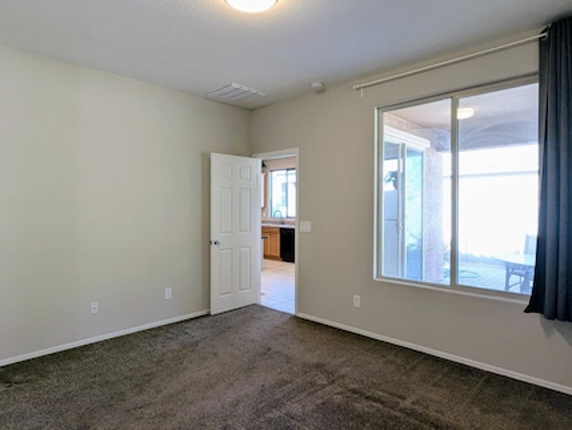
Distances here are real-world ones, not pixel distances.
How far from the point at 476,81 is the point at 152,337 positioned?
13.1 feet

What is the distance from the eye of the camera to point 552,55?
261 cm

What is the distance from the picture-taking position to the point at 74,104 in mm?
3404

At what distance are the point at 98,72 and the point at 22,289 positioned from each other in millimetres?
2211

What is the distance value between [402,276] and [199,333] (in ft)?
7.35

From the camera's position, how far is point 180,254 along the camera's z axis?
4.33 m

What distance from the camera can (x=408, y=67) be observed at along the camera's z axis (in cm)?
345

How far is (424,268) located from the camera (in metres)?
3.60

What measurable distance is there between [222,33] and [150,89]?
5.09 feet

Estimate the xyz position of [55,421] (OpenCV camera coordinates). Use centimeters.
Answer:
(-147, 130, 229)

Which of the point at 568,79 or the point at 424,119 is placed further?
the point at 424,119

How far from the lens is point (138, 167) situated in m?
3.90

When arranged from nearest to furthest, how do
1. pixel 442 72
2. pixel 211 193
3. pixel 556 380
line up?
1. pixel 556 380
2. pixel 442 72
3. pixel 211 193

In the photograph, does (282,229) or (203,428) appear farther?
(282,229)

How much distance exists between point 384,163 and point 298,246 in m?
1.46

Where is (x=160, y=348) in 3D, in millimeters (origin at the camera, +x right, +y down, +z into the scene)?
(-1218, 1281, 3475)

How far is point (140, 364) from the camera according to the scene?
10.3 feet

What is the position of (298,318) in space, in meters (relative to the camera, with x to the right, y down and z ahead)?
(0.14, 1.26, 4.40)

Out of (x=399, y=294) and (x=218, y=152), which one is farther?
(x=218, y=152)

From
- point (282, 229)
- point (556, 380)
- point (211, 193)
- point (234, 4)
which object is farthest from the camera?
point (282, 229)

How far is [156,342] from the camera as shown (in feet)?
11.9

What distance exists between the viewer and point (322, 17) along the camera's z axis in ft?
8.49

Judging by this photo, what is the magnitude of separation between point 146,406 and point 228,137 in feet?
11.0
